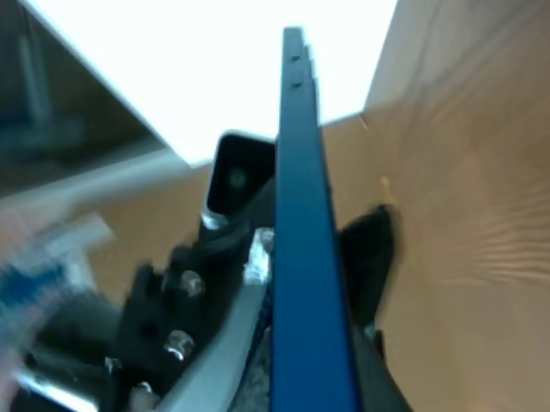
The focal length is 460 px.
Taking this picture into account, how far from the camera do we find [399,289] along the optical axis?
84.0 centimetres

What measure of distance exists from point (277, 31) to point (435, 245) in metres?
0.40

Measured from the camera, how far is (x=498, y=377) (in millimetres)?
611

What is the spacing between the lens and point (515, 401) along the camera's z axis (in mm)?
576

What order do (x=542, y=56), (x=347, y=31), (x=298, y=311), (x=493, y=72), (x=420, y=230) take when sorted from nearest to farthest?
(x=298, y=311) → (x=542, y=56) → (x=493, y=72) → (x=347, y=31) → (x=420, y=230)

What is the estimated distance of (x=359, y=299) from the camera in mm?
145

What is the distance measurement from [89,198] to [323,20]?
726 millimetres

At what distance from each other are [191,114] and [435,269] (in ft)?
1.50

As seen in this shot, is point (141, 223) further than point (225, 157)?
Yes

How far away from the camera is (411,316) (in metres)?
0.83

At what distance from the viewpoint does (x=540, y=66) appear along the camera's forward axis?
0.31 m

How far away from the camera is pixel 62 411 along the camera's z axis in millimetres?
214

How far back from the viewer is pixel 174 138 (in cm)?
73.3

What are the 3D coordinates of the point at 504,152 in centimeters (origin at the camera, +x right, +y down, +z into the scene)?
(20.9, -4.9, 40.0)

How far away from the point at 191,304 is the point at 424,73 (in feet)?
1.50

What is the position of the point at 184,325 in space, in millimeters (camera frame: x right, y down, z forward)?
(-29, 39, 149)

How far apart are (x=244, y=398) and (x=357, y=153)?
2.752 feet

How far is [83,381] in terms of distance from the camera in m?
0.21

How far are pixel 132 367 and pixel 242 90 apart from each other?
526 millimetres

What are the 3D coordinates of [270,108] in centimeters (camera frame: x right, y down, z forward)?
(-0.6, -15.5, 72.3)

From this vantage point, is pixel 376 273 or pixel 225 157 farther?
pixel 225 157

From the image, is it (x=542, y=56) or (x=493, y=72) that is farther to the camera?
(x=493, y=72)

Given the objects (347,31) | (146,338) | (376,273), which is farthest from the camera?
(347,31)
